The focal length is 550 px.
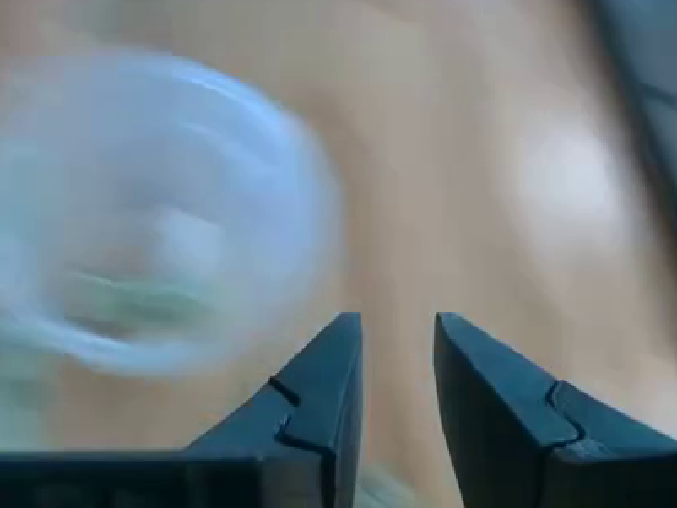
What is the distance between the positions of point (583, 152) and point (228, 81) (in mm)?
284

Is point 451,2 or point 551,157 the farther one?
point 451,2

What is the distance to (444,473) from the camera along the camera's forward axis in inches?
9.95

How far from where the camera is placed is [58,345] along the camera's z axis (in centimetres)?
21.9

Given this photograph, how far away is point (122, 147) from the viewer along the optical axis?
0.685 feet

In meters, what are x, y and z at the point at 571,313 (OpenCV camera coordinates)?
(0.137, 0.035, 0.318)

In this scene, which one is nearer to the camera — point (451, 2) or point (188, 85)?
point (188, 85)

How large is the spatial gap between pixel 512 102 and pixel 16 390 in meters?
0.334

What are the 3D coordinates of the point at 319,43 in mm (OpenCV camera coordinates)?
(-11, -129, 337)

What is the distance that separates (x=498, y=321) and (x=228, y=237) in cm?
15.1

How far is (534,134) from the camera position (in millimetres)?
372

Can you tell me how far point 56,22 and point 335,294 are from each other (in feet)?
0.642

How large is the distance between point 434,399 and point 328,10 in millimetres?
247

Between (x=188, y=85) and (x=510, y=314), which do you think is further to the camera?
(x=510, y=314)

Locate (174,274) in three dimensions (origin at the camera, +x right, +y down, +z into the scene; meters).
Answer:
(-0.070, 0.009, 0.240)

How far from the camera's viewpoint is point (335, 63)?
0.334 m

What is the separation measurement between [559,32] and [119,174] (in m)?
0.373

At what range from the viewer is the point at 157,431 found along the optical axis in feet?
0.721

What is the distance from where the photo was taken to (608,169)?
38.5cm

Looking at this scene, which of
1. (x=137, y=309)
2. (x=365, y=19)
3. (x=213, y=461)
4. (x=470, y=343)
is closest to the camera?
(x=213, y=461)

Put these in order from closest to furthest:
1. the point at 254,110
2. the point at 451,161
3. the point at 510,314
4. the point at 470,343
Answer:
the point at 470,343
the point at 254,110
the point at 510,314
the point at 451,161

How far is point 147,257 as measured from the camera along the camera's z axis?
238 millimetres

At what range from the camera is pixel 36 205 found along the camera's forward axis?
237 mm
